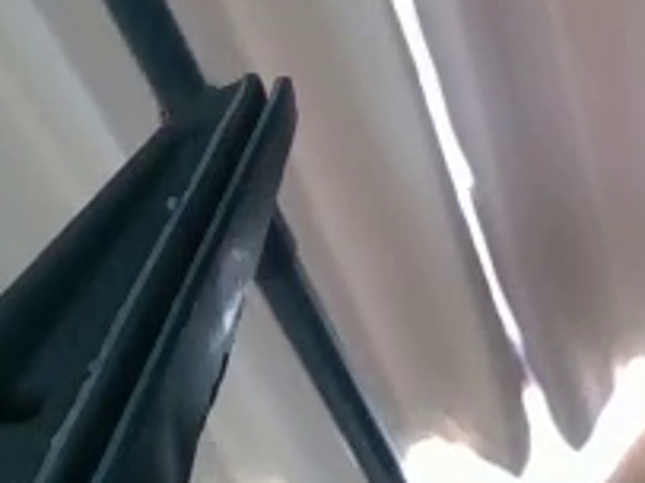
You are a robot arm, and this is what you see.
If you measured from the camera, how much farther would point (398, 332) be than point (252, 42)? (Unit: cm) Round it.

25 cm

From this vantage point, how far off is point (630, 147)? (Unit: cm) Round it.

81 cm

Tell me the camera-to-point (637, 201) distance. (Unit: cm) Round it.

86 cm

